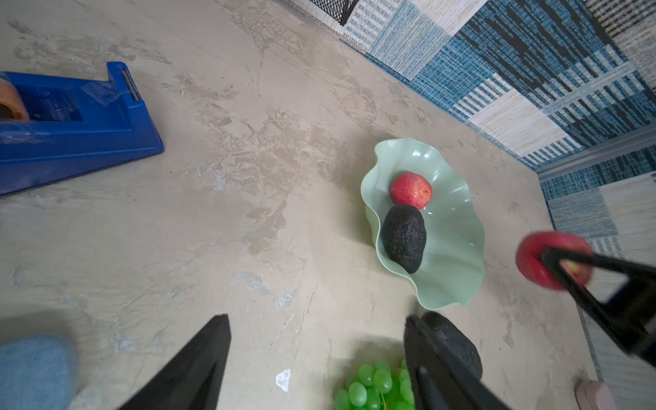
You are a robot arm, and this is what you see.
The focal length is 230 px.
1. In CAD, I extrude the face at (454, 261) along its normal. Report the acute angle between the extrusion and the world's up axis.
60°.
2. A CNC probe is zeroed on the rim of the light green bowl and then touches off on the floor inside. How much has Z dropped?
5.9 centimetres.
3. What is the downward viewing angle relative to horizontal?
55°.
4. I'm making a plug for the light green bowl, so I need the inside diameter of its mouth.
21.1 centimetres.
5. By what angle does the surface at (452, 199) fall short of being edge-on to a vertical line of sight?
32°.
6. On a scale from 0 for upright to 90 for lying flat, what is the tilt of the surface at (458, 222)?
32°.
